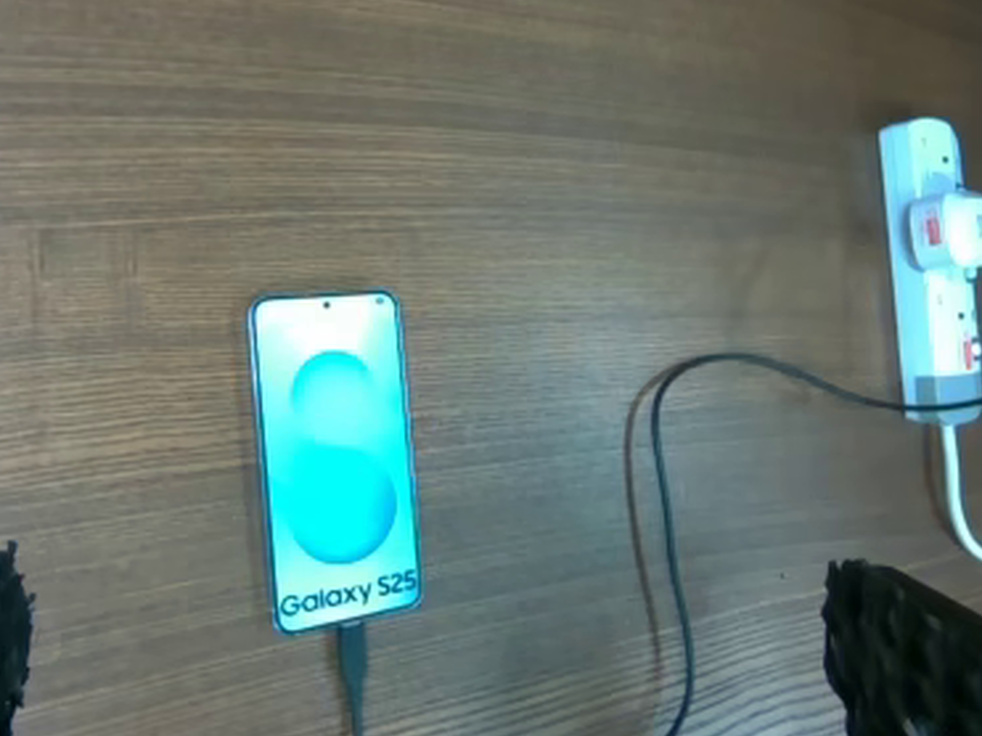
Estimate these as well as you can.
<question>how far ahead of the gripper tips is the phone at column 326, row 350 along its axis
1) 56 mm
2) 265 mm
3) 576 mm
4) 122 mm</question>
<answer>2) 265 mm</answer>
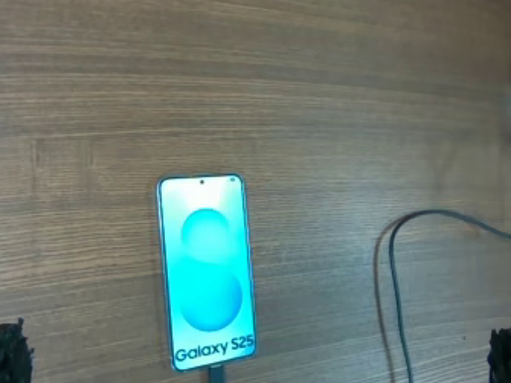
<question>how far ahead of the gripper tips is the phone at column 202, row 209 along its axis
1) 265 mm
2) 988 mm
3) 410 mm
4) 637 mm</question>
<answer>1) 265 mm</answer>
